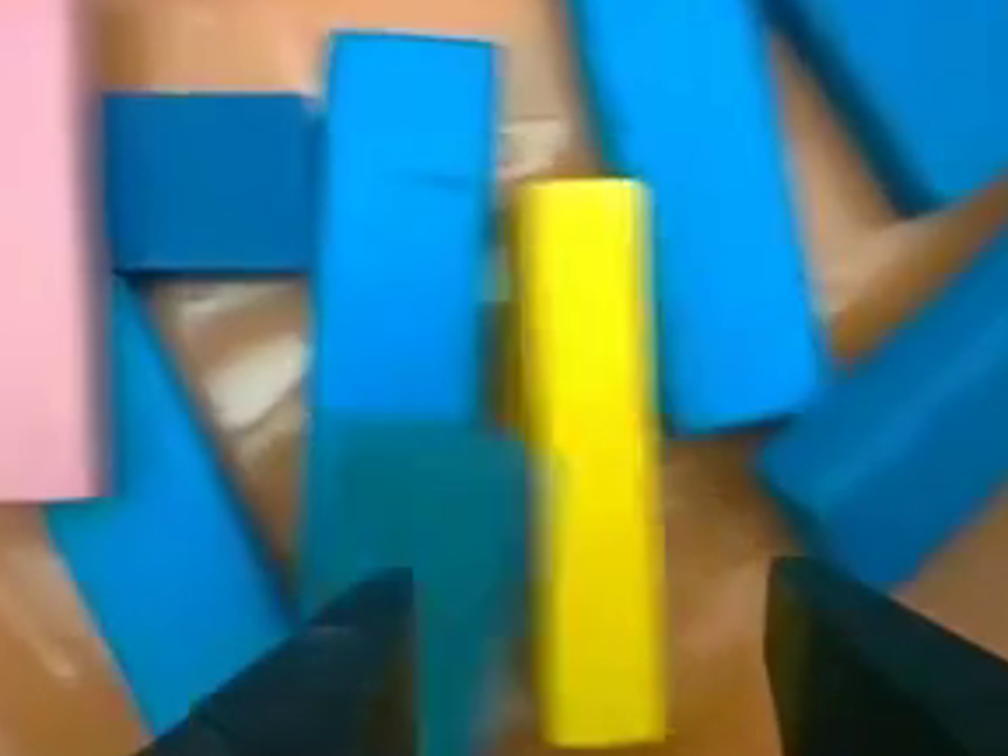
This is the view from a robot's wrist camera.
Q: The yellow block at [582, 218] length? Give it in millimeters. Just the number.
A: 74
Q: Could you estimate how far the blue block at [946, 411] is from the camera? Give it in millimeters. Just the number.
A: 152
Q: The yellow block at [582, 218] — how wide is it in reality? Give it in millimeters. Just the number.
A: 15
Q: Find the distance between the yellow block at [582, 218] and the camera. Give it in millimeters. Just the number.
A: 146
